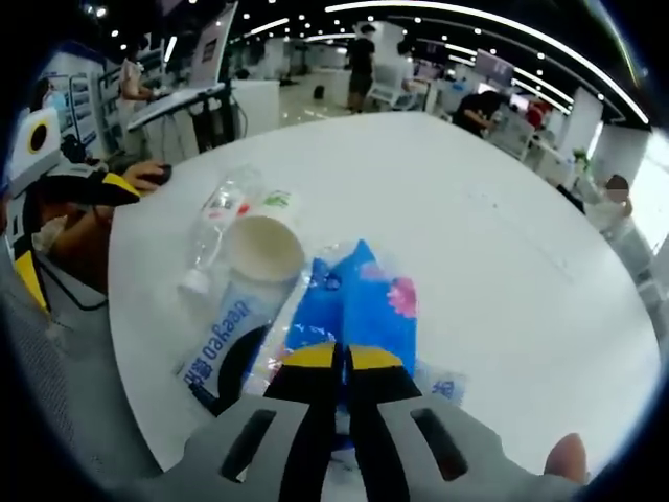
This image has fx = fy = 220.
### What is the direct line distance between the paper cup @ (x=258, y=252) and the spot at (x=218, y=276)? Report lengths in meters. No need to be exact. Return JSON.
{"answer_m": 0.05}

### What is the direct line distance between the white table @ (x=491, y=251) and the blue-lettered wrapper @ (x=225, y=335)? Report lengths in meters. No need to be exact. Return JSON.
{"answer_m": 0.33}

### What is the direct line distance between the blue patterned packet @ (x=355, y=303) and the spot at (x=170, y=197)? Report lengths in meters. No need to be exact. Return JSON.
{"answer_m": 0.35}

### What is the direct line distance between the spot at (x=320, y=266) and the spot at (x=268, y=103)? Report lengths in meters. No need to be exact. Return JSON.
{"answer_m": 1.92}

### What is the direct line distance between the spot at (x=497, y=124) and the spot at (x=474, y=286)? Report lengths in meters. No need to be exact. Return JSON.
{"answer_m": 2.92}

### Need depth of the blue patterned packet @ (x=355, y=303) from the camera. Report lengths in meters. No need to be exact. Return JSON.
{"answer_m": 0.14}

